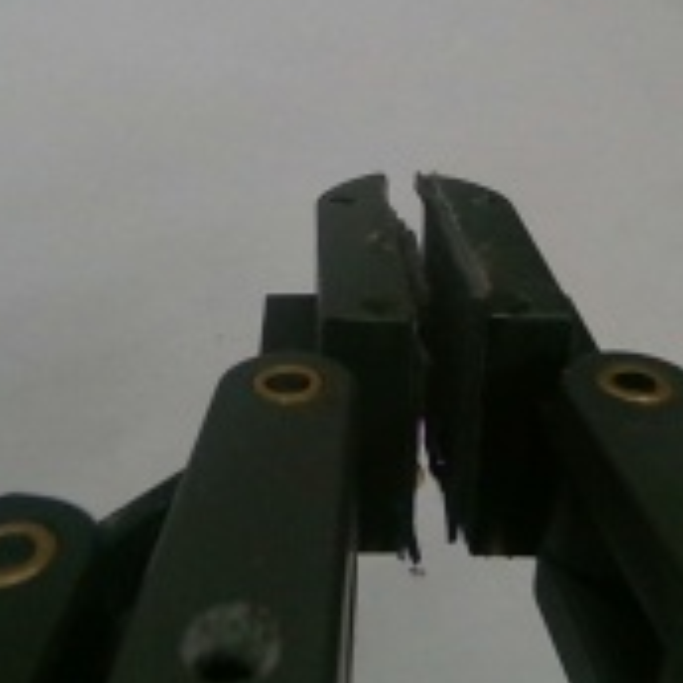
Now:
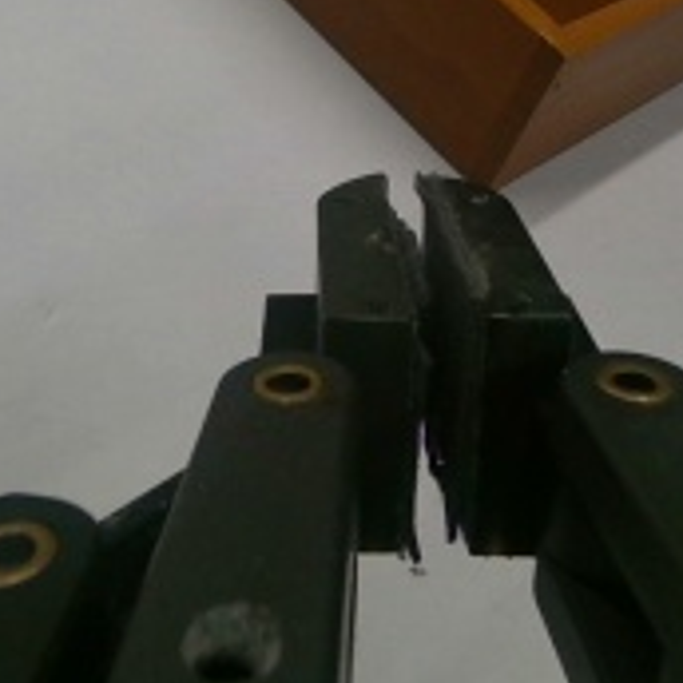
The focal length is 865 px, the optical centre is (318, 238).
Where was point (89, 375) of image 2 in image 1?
[486, 84]
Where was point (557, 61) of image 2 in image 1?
out of view
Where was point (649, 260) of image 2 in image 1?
out of view
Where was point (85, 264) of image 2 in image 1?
[472, 16]
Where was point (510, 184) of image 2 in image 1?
out of view
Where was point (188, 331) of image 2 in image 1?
[553, 69]
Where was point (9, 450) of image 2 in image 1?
[438, 120]
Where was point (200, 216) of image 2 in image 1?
out of view
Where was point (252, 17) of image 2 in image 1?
out of view
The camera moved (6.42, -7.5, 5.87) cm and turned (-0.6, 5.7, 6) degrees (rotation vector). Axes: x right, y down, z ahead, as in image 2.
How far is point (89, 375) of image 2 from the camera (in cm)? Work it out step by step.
Same point in image 1: (486, 84)
Lens distortion: small
Without the rotation = (486, 84) rotated by (0.6, -5.7, -6) degrees = (381, 65)
Disparity in y = 65 − 375 = -310 px
Pixels from centre = 65 − 238 = -173 px
Depth = (focal length × move down − pixels from centre × move ahead) / disparity = (865 × (-7.5) − (-173) × 5.87) / (-310) = (-6487.5 − (-1015.51)) / (-310) = -5471.99 / (-310) = 17.7 cm
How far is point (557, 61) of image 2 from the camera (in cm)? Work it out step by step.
Same point in image 1: out of view, so can't triangulate
Depth ≈ 18.6 cm
